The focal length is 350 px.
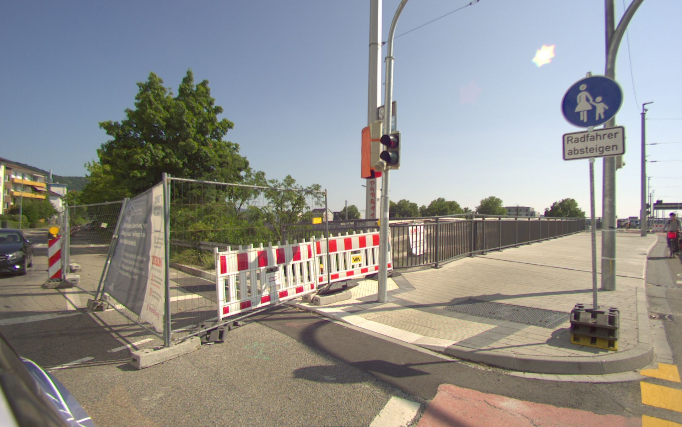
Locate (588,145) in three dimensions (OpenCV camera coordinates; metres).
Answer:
(2.95, -0.76, 4.14)

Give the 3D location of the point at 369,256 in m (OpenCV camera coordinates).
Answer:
(0.89, 1.15, 9.46)

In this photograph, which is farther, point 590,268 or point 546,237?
point 546,237

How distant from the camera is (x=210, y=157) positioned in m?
20.7

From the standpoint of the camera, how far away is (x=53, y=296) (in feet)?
26.0

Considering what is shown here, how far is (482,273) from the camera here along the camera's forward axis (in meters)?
8.45

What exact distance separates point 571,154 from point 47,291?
36.4ft

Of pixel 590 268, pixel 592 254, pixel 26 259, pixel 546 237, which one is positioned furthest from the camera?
pixel 546 237

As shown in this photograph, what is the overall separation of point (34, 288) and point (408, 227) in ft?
33.0

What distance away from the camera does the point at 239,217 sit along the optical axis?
19.7 m

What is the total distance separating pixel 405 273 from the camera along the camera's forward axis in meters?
10.1

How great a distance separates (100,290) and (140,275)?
297 cm

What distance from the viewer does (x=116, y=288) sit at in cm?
898

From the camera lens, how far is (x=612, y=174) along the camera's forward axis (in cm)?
669

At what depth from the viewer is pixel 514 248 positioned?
1496 centimetres

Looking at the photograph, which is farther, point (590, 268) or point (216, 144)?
point (216, 144)

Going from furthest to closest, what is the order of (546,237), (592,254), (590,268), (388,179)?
(546,237) → (592,254) → (590,268) → (388,179)

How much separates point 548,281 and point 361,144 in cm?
491

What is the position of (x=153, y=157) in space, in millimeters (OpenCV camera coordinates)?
(-9871, -2880, 19247)

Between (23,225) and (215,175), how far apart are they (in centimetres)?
6758

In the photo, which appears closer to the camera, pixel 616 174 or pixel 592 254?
pixel 616 174

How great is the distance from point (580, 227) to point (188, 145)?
32480 millimetres

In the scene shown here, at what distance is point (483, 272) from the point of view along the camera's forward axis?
8654 mm
